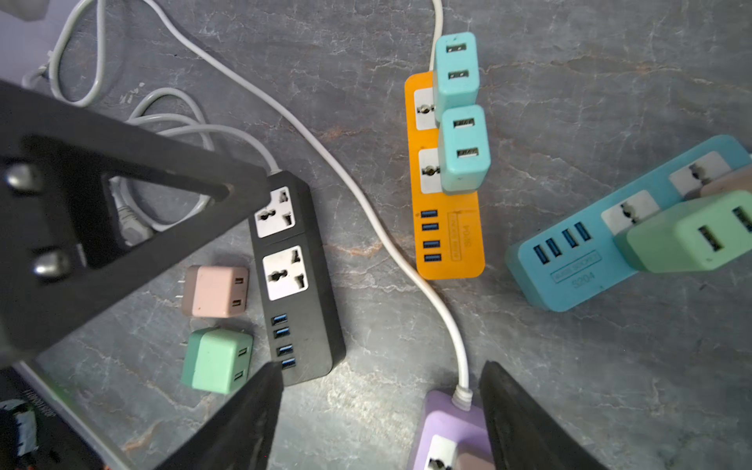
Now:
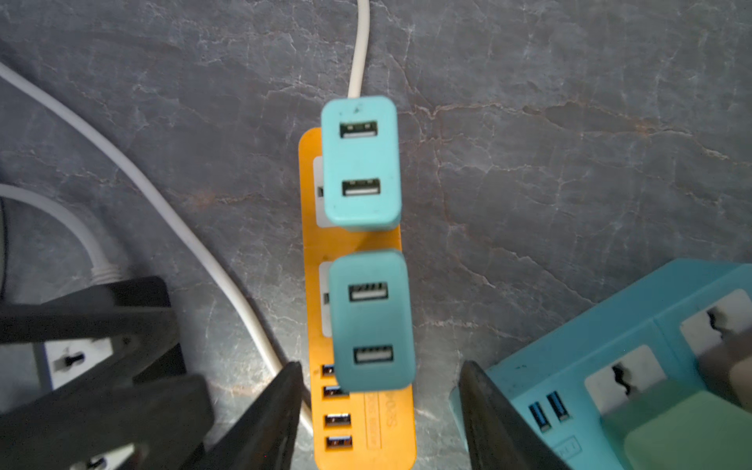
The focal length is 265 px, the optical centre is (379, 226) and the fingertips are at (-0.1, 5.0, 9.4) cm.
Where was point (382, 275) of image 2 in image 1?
[472, 114]
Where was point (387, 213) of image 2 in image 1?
[472, 86]
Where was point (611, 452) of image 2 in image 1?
[621, 258]
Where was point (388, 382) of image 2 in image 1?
[477, 166]
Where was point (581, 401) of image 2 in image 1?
[599, 227]
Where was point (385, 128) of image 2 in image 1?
[470, 46]
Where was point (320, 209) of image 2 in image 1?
[418, 120]
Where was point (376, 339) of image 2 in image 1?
[469, 145]
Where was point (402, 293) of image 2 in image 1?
[482, 122]
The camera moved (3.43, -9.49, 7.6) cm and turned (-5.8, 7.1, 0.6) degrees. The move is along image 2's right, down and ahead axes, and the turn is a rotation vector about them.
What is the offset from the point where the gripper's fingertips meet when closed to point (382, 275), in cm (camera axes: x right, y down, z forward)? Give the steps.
Match in image 1: (472, 114)
Lens distortion: small, but non-square pixels can throw off triangulation
Depth ≈ 8.3 cm
Right of the camera = (x - centre x) * depth / focal length = (382 - 379) * 8.3 / 265 = 0.1 cm
Down from the camera = (y - centre y) * depth / focal length = (275 - 226) * 8.3 / 265 = 1.5 cm
From the fingertips = (right, down, depth) - fingertips = (0.1, 1.5, 8.3) - (-0.1, 5.0, 9.4) = (0.2, -3.5, -1.1) cm
Would the fingertips close on that exact spot? no
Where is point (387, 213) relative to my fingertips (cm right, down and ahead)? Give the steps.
Match in image 1: (472, 86)
Lens distortion: small, but non-square pixels can throw off triangulation
Depth ≈ 8.5 cm
Right of the camera = (x - centre x) * depth / focal length = (387 - 379) * 8.5 / 265 = 0.3 cm
Down from the camera = (y - centre y) * depth / focal length = (213 - 226) * 8.5 / 265 = -0.4 cm
From the fingertips = (right, down, depth) - fingertips = (0.3, -0.4, 8.5) - (-0.1, 5.0, 9.4) = (0.4, -5.4, -0.9) cm
Would the fingertips close on that exact spot? no
